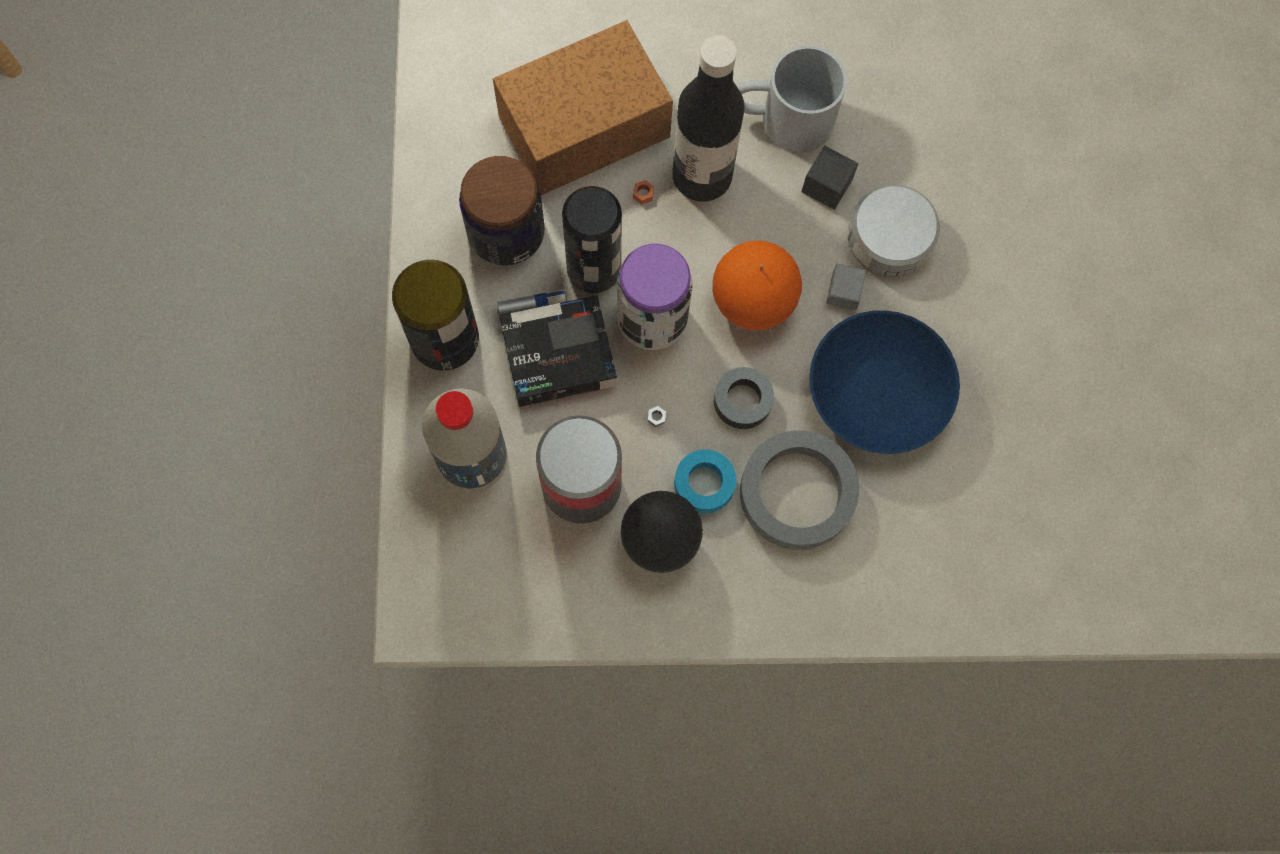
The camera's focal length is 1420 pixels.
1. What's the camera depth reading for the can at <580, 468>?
I'd say 1.21 m.
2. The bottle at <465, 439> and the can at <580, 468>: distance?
That's roughly 0.10 m.
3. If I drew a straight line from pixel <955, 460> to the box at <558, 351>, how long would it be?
The distance is about 0.39 m.
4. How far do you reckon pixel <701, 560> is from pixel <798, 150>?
It's about 0.43 m.
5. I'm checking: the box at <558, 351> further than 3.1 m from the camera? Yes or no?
No.
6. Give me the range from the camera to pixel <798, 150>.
Approximately 1.41 m.
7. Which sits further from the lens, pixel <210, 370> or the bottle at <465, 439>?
That's pixel <210, 370>.
